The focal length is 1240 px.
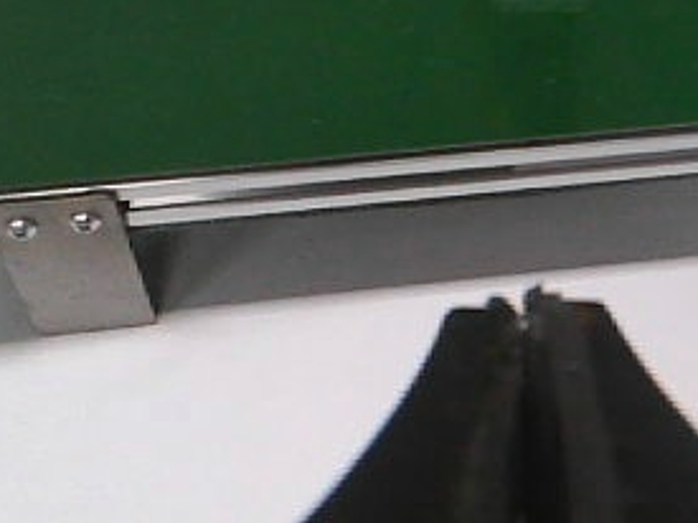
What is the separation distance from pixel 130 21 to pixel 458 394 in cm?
28.0

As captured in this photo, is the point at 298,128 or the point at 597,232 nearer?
the point at 298,128

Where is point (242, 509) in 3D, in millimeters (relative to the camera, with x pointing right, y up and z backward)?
(-28, -66, -359)

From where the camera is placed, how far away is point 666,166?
1.117ft

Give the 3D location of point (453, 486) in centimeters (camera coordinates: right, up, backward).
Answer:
(0.7, -1.5, -8.6)

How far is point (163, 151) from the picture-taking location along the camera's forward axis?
13.17 inches

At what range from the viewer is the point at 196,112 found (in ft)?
1.117

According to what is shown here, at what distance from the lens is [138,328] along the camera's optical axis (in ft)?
1.275

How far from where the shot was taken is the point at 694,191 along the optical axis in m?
0.405

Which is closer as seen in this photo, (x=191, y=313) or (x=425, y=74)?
(x=425, y=74)

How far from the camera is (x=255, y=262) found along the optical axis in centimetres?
39.8

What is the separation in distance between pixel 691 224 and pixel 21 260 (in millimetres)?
203

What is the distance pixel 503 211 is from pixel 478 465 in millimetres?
319

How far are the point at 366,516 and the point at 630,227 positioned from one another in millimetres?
329

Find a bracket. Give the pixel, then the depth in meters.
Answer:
(72, 257), 0.353 meters

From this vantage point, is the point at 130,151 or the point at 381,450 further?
the point at 130,151

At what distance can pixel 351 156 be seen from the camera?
331 mm

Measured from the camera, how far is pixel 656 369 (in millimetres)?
373
